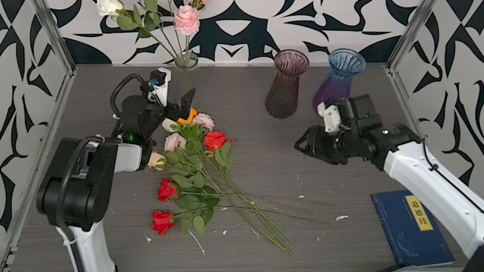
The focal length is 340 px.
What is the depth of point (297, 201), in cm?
92.1
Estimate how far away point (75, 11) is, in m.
1.116
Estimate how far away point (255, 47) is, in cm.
123.9
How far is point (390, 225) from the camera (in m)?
0.864
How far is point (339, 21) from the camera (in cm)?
116.0
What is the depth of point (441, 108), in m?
1.029
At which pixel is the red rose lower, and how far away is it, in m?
(162, 221), 0.838 m
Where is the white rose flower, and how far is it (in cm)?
(108, 4), 76.6 cm
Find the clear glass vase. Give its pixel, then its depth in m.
(185, 60), 0.999 m
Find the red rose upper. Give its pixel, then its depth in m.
(214, 141), 0.978 m
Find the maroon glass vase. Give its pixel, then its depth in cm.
(284, 89), 101.3 cm
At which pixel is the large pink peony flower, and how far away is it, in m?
(186, 18), 0.881 m
